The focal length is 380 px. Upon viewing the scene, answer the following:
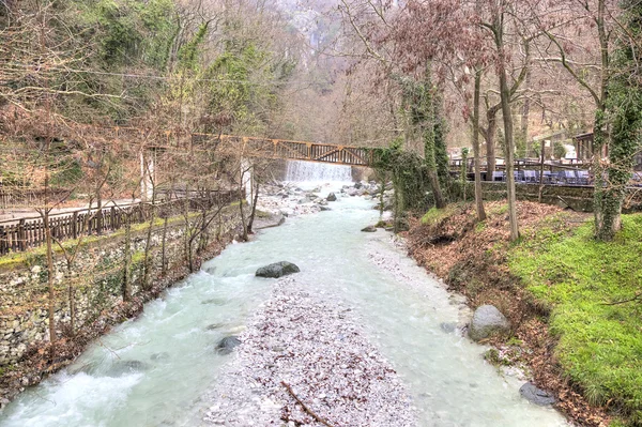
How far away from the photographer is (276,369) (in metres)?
7.58

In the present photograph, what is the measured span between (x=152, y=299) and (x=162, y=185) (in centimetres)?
391

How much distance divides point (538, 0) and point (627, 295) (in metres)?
7.16

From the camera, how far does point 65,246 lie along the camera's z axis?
9477mm

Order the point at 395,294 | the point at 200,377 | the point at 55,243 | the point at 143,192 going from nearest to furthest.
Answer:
1. the point at 200,377
2. the point at 55,243
3. the point at 395,294
4. the point at 143,192

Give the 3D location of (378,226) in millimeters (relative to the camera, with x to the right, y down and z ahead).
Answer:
(3558, 798, 23500)

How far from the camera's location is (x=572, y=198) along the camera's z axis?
40.2 ft

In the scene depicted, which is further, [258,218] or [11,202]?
[258,218]

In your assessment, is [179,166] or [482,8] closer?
[482,8]

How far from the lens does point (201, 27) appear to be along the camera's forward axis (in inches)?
1052

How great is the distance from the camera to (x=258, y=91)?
2981cm

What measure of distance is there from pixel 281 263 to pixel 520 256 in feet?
26.5

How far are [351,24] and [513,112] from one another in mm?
16331

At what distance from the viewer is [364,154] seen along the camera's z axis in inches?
854

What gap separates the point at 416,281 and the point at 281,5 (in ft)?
156

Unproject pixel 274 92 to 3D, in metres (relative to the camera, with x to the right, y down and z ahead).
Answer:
(-4.19, -10.89, 34.06)

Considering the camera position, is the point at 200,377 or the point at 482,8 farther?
the point at 482,8

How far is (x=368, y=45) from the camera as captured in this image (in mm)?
17406

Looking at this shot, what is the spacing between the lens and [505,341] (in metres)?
8.30

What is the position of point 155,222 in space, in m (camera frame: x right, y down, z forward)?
(-6.21, 0.32, 14.20)

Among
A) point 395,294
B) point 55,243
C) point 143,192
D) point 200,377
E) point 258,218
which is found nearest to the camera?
point 200,377

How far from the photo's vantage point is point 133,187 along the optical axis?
11789 millimetres

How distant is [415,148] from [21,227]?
17.3 metres
